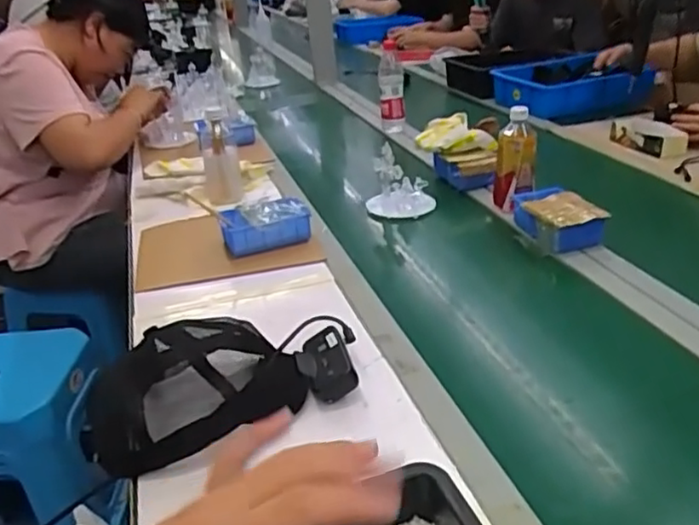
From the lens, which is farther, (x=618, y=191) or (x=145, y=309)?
(x=618, y=191)

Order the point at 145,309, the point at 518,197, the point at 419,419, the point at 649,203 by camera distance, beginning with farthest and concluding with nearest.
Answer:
1. the point at 649,203
2. the point at 518,197
3. the point at 145,309
4. the point at 419,419

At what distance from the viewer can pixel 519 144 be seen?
109.4 centimetres

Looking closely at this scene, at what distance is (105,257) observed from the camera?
1594mm

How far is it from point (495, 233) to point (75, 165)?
95.9 cm

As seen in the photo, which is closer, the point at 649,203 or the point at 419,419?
the point at 419,419

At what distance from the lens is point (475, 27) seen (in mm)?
2462

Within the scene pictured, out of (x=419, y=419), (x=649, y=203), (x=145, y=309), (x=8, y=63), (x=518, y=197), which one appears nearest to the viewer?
(x=419, y=419)

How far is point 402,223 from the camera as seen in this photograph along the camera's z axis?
47.01 inches

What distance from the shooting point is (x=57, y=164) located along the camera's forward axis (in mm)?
1482

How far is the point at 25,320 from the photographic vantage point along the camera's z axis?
65.36 inches

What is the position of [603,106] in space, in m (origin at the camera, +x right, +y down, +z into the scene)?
(0.674, -0.412, 1.668)

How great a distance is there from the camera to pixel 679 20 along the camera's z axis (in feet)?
6.176

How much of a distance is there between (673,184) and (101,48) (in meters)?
1.305

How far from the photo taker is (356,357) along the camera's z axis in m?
0.784

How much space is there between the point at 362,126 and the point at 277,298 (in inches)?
43.02

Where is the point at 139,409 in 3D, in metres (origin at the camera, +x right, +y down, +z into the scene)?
(-0.202, 0.142, 0.626)

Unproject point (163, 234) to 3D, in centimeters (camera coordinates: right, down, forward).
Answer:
(-34.8, -5.2, 122.1)

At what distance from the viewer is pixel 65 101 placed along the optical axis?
1.467 meters

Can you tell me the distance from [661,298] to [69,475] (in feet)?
3.301

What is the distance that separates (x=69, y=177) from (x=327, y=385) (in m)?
1.080

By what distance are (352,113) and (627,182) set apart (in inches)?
37.32

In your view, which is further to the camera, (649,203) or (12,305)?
(12,305)
